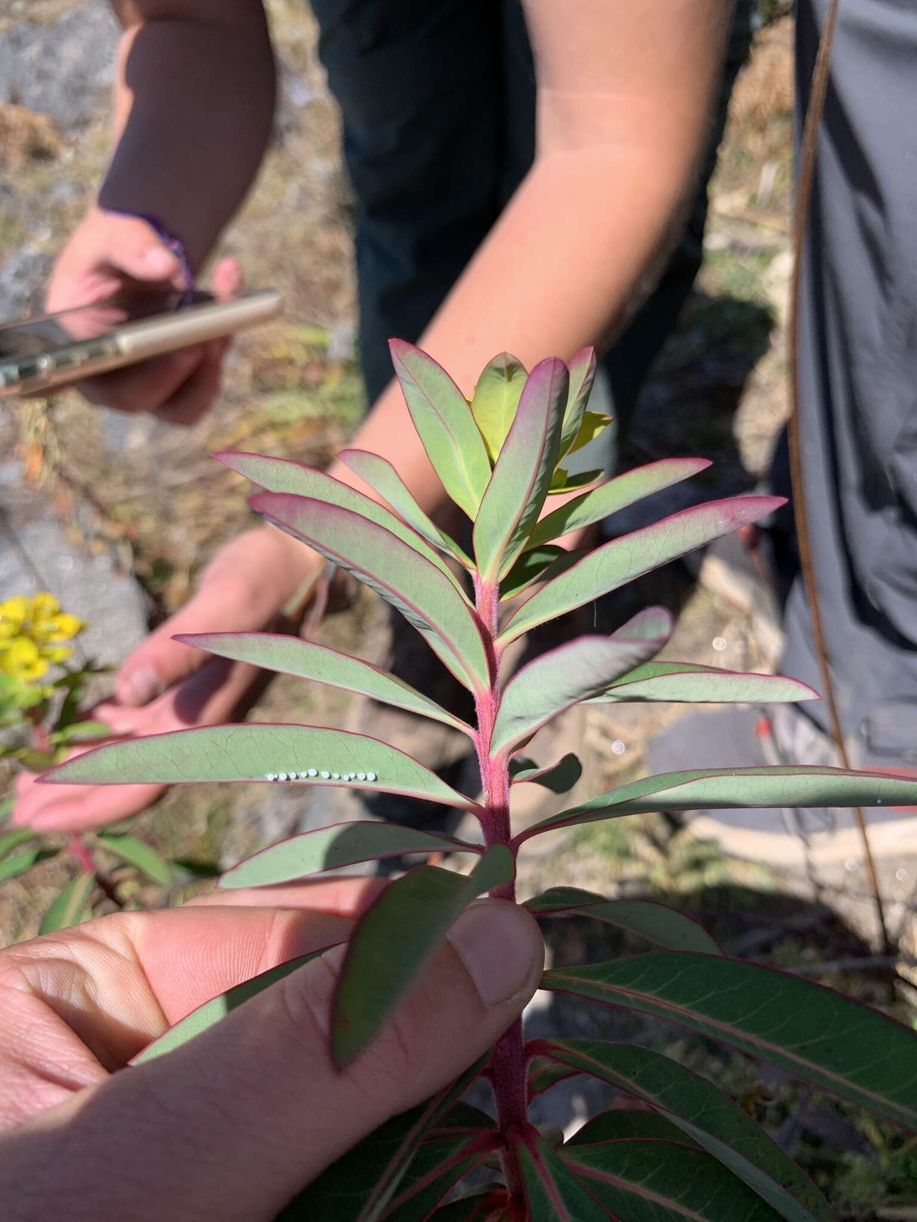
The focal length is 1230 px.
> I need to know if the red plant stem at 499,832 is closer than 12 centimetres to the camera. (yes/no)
No
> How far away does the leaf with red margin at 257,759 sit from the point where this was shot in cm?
16.9
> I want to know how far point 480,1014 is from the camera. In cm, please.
17.3
